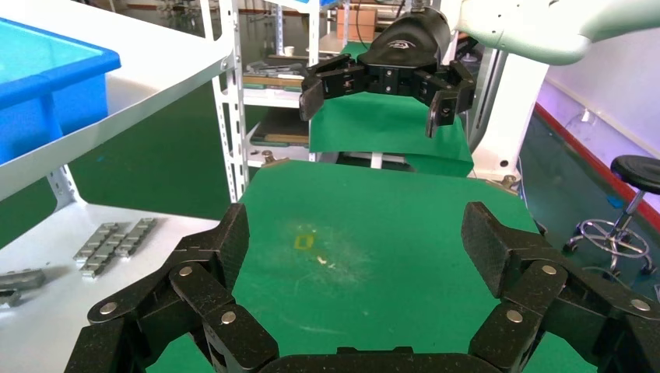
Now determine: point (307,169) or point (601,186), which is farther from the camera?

Point (601,186)

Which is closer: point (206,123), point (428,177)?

Point (428,177)

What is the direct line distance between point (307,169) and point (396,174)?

20.4 centimetres

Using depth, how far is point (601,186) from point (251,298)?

264.7 centimetres

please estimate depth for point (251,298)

46.8 centimetres

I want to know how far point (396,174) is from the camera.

78.1 centimetres

